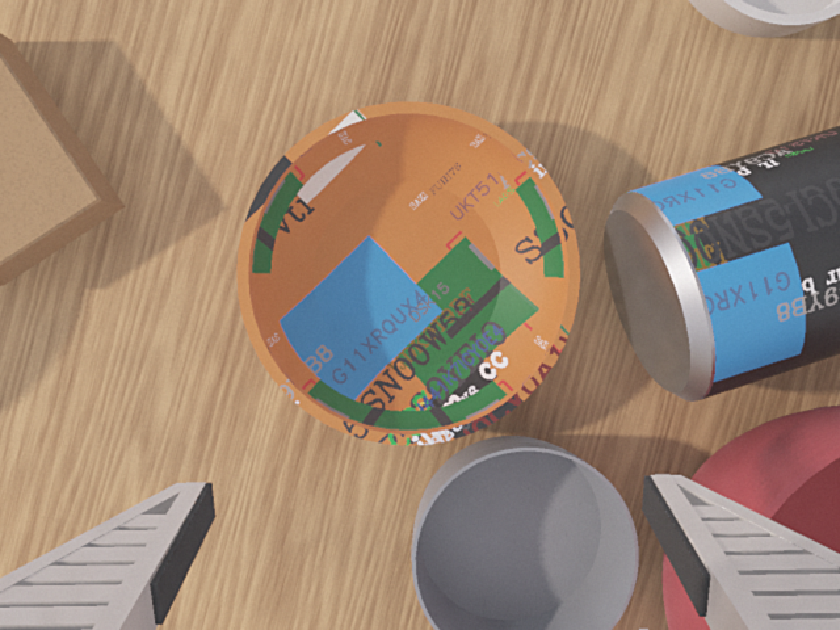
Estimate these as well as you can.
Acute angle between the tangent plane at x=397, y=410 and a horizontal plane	50 deg
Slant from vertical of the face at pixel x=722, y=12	3 deg
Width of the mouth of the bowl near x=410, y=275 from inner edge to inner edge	98 millimeters
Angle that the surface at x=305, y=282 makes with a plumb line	58 deg
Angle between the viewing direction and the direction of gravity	4 deg
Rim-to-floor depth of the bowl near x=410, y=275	23 millimeters
